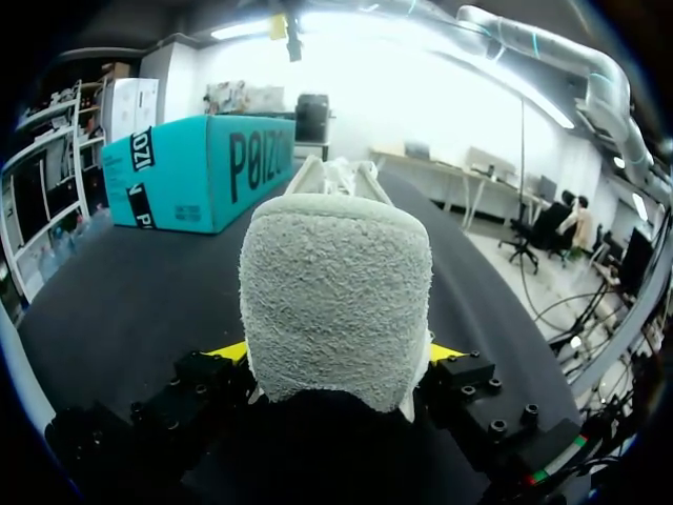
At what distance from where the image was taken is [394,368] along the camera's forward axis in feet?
0.206

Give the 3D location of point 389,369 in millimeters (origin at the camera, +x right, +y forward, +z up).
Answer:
(16, 62, -35)

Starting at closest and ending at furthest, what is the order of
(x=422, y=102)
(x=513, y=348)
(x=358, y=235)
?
(x=358, y=235)
(x=513, y=348)
(x=422, y=102)

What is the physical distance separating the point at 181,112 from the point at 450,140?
4017 millimetres

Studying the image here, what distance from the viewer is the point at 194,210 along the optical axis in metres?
0.242

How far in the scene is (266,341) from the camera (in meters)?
0.061

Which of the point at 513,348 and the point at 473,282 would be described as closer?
the point at 513,348

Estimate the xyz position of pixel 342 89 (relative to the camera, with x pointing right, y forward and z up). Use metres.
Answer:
(0.057, 2.286, 2.206)

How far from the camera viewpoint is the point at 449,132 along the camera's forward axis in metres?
2.483

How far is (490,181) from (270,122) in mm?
2972

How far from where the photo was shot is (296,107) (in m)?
2.107

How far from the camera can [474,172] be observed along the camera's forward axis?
2.473 m

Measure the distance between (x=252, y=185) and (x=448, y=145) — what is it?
10.511 feet

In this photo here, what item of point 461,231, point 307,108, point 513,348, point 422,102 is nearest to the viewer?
point 513,348

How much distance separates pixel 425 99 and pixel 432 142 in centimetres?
64.6

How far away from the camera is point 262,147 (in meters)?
0.349

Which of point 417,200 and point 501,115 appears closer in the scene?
point 417,200

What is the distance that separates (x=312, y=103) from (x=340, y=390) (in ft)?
8.989

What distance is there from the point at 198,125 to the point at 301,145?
2.416m

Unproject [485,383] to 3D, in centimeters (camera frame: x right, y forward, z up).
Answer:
(5.7, 6.1, -4.8)

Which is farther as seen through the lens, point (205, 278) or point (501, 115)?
point (501, 115)

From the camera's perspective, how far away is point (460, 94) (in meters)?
2.150

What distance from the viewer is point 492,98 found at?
207.2cm
